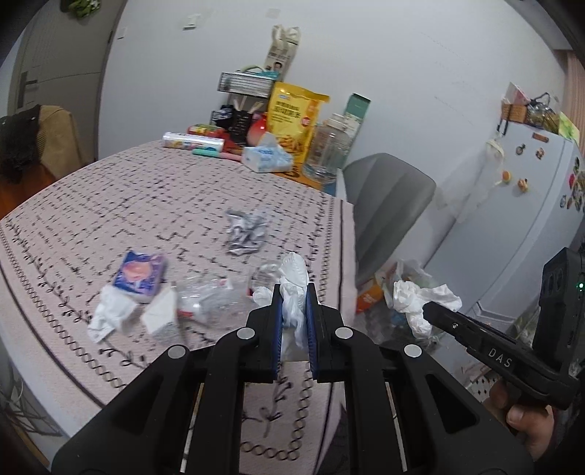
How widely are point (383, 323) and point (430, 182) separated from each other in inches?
30.01

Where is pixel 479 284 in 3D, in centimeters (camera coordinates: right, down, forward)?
(84.6, 22.6, 73.7)

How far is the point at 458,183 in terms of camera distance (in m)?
0.92

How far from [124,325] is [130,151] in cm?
58.0

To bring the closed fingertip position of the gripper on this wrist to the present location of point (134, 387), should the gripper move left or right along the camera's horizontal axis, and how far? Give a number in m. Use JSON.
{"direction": "left", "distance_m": 0.045}

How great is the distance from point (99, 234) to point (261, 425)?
33.8 centimetres

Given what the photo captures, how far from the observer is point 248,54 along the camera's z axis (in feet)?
2.80

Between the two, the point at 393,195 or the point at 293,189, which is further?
the point at 393,195

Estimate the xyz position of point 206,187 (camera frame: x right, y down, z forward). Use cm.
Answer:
(-18.9, -10.2, 46.4)

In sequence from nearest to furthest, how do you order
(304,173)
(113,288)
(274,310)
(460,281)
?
1. (274,310)
2. (113,288)
3. (304,173)
4. (460,281)

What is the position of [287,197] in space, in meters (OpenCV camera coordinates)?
(-0.011, -0.089, 0.545)

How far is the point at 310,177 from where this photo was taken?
0.71 meters

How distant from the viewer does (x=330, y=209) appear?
0.57m

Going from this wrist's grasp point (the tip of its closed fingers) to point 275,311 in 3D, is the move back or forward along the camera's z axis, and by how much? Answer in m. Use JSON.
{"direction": "back", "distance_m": 0.037}

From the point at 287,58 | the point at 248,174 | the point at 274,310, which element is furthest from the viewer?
the point at 287,58

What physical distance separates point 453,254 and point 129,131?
7.209 ft

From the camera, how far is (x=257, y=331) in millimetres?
80

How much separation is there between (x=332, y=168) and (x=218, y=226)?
48.1 centimetres

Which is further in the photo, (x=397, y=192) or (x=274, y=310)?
(x=397, y=192)

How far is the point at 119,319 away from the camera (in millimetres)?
155

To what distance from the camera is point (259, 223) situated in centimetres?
32.7

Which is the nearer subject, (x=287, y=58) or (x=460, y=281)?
(x=287, y=58)

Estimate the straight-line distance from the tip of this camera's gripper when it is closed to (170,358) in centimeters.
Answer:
8.4

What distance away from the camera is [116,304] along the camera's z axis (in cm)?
16.0

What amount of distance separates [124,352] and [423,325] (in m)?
0.30

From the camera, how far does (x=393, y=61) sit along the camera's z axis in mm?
743

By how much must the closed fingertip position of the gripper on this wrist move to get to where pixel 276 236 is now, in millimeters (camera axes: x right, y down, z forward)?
(-27, -31, 268)
